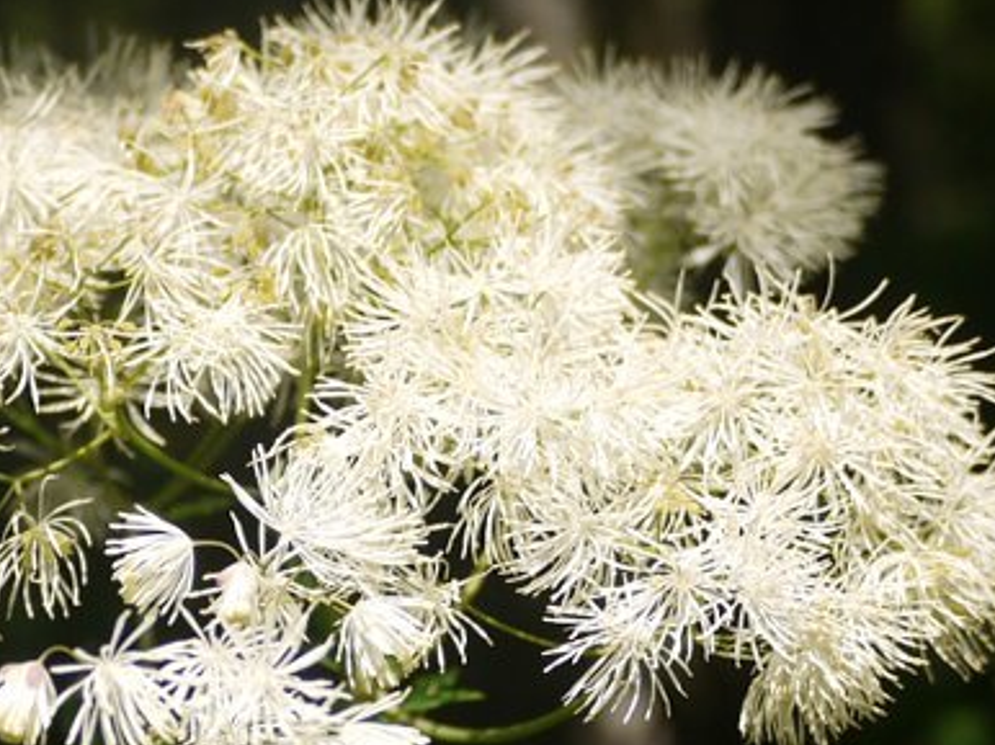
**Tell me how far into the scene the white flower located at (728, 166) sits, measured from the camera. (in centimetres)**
30.8 centimetres.

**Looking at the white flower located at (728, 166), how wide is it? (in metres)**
0.026 metres.

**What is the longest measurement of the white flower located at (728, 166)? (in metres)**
0.037 metres.

